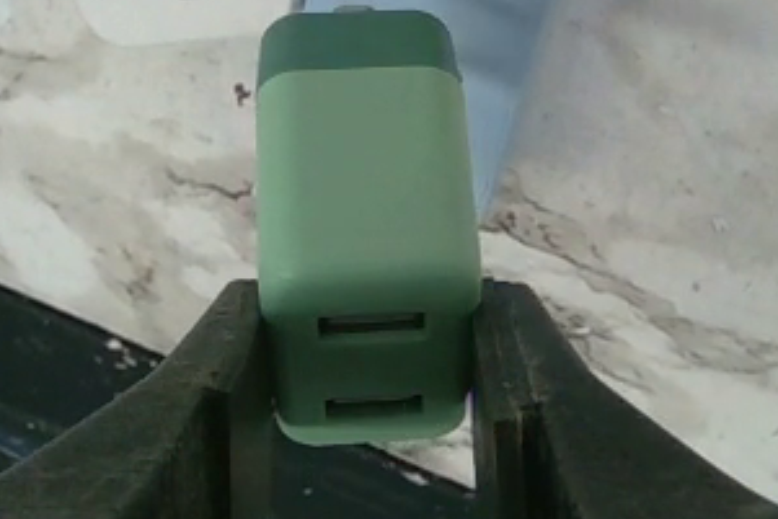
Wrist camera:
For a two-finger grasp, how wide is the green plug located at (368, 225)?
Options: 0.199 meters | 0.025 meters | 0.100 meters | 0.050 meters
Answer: 0.025 meters
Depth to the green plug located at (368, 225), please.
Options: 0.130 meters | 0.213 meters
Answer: 0.130 meters
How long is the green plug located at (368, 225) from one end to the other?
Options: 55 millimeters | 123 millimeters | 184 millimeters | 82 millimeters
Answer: 55 millimeters
